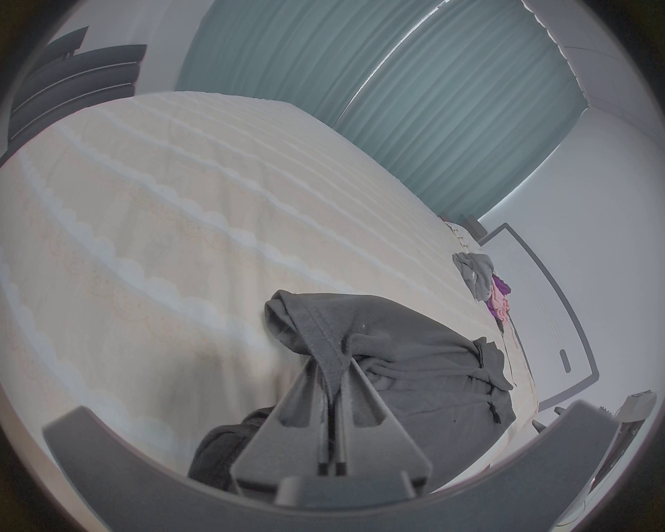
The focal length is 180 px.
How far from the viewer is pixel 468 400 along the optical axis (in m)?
0.17

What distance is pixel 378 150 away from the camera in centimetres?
132.6

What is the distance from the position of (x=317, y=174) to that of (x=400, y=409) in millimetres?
370

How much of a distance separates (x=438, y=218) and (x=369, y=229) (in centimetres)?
119.6

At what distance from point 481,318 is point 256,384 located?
0.66 meters

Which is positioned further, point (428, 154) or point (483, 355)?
point (428, 154)

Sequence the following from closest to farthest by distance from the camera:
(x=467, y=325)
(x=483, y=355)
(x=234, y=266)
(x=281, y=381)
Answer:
(x=281, y=381) → (x=234, y=266) → (x=483, y=355) → (x=467, y=325)

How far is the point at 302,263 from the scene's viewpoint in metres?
0.17

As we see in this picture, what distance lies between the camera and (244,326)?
10.7 centimetres

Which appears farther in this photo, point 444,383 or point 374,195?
point 374,195

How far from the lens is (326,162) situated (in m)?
0.41

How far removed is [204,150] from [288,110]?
2.694 feet

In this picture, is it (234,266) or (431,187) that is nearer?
(234,266)

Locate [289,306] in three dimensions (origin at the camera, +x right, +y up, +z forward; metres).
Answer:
(-0.025, -0.024, 0.105)

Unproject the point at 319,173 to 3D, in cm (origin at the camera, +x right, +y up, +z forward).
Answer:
(-2.3, 18.5, 33.4)

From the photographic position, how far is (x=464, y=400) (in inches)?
6.53

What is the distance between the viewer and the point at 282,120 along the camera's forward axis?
1.611 feet

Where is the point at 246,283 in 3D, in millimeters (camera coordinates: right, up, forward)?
(-63, -13, 125)

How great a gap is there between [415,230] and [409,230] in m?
0.06

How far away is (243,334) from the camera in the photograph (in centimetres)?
10.4

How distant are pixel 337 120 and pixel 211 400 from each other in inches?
65.48

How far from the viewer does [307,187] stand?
0.27 meters

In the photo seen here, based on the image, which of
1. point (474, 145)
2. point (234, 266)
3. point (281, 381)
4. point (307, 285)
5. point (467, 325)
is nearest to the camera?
point (281, 381)
